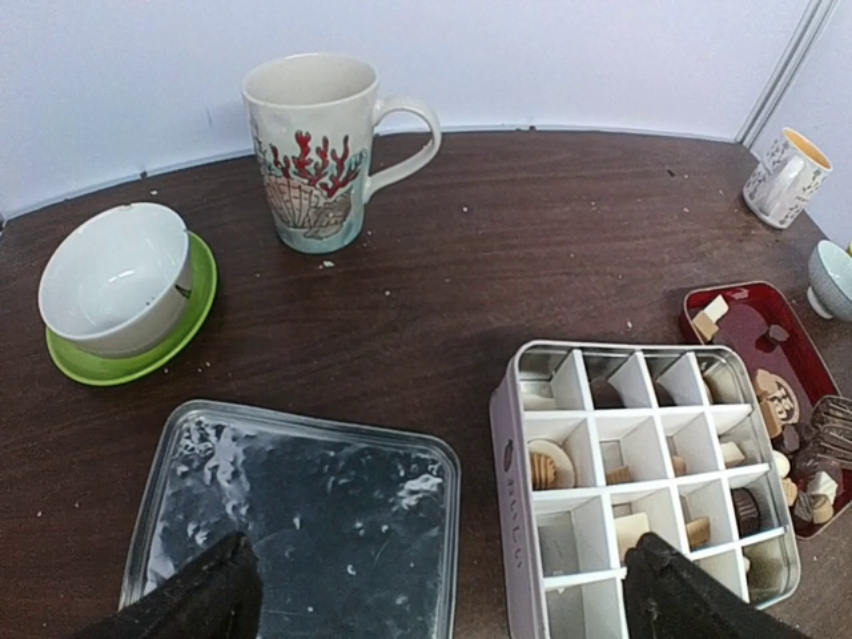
Which vertical line of a 3x3 composition grid lies closer to the green plate at [89, 369]: left or right?
left

Reading the camera's view from left to right, is the gripper reached before the coral-patterned mug?
no

